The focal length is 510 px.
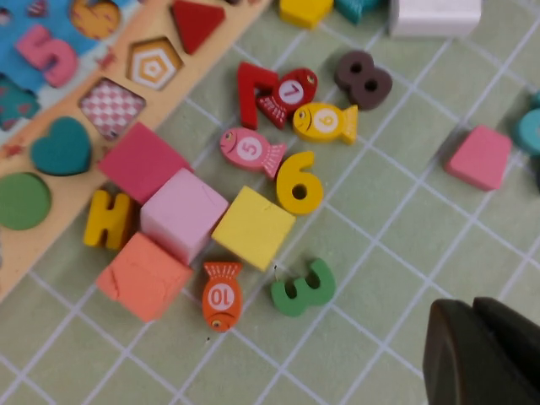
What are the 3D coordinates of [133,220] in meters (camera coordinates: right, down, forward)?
(-0.083, 0.008, 0.309)

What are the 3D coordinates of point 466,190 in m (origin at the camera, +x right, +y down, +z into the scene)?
(0.122, -0.011, 0.324)

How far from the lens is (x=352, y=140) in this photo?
320 millimetres

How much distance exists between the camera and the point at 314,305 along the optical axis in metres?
0.297

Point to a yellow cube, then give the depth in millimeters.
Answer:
(254, 229), 286 millimeters

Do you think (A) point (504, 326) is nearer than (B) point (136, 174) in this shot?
Yes

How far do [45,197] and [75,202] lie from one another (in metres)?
0.017

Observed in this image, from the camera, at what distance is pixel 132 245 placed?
0.908 feet

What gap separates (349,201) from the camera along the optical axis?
1.051 ft

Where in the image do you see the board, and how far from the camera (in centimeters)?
(85,40), 33.4 centimeters

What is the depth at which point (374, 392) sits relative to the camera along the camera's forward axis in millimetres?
299

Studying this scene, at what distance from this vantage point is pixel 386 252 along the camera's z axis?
1.030 ft

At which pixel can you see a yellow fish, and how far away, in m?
[325, 122], 0.319 m

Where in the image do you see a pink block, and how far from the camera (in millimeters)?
(480, 155), 320 millimeters

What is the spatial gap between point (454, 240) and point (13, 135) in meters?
0.279

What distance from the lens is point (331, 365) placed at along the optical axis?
0.301 metres

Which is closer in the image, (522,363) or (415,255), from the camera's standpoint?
(522,363)

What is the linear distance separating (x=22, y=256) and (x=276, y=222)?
0.152 meters

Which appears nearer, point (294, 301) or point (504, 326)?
point (504, 326)

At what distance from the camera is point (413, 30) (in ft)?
1.112

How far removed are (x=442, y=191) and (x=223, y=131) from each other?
0.143 m
